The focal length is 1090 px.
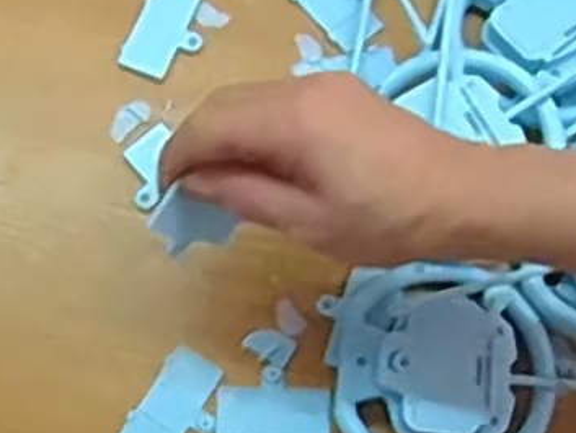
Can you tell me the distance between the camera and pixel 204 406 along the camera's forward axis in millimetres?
507

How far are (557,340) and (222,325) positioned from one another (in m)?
0.161

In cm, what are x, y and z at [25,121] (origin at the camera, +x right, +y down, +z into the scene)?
(-13.5, -4.9, 56.2)

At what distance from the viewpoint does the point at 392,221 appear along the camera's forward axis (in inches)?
15.45

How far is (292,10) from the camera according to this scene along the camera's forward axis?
0.571 meters

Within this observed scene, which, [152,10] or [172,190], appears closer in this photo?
[172,190]

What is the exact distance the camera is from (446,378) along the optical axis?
1.599ft

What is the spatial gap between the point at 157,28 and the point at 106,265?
127 mm

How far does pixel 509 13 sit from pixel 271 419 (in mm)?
230

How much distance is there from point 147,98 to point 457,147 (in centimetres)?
20.6

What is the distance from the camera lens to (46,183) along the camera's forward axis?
1.817 feet

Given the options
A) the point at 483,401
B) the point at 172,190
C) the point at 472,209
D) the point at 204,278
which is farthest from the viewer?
the point at 204,278

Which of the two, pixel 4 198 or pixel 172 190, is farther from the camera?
pixel 4 198

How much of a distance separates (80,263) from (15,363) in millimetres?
58

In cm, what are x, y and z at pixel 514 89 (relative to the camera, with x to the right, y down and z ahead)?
(11.0, -6.2, 53.2)

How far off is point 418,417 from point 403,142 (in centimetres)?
14.5

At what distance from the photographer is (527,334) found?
0.516m

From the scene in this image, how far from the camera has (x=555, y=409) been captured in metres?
0.503

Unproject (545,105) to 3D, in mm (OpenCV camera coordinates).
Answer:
(123, -53, 524)

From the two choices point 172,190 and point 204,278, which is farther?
point 204,278

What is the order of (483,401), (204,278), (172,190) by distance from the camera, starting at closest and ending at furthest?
(172,190), (483,401), (204,278)

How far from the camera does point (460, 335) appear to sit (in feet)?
1.626

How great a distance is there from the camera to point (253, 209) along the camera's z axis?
1.362 ft
